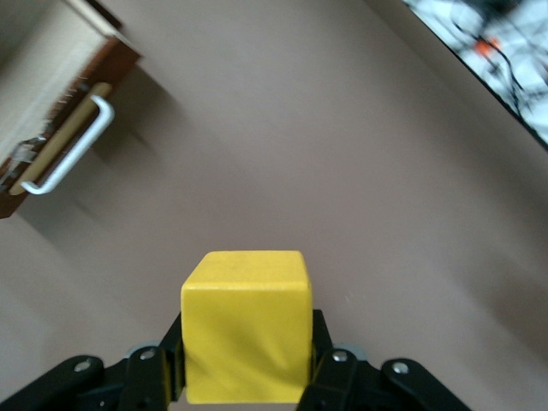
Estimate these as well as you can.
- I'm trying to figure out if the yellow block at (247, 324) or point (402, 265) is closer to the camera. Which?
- the yellow block at (247, 324)
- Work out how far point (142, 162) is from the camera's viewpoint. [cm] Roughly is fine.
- 60 cm
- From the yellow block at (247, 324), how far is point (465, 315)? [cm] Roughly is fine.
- 62 cm
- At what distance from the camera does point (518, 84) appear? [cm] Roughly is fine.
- 51 cm
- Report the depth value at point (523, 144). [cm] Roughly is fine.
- 57 cm
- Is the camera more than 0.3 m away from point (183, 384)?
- no
